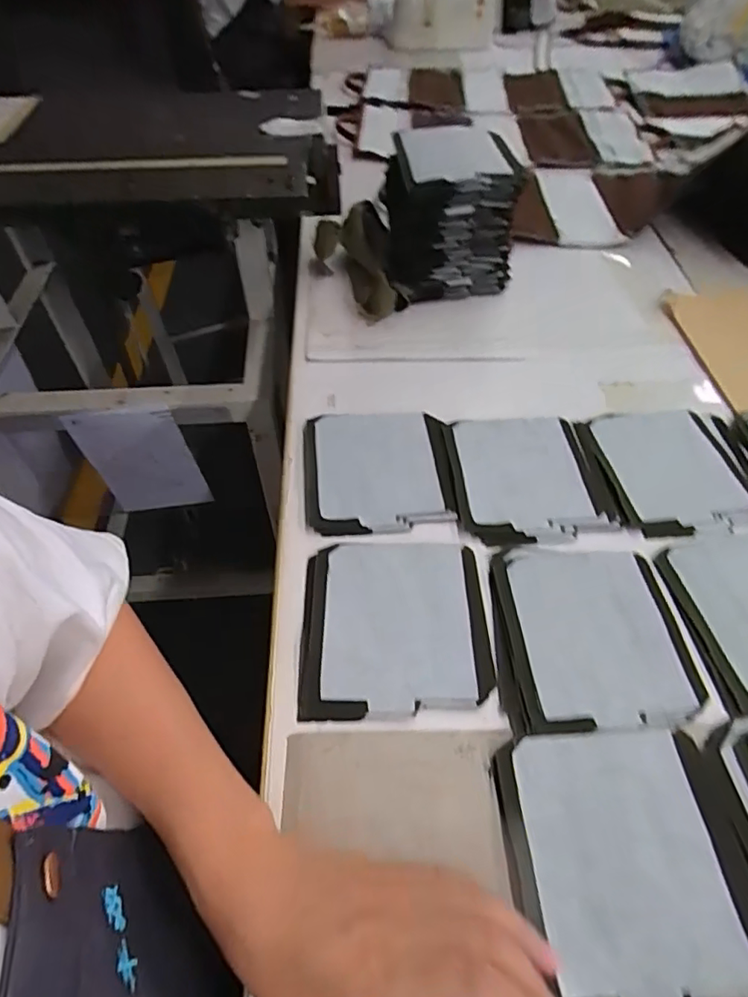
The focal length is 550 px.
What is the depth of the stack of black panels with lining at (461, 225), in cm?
66.3
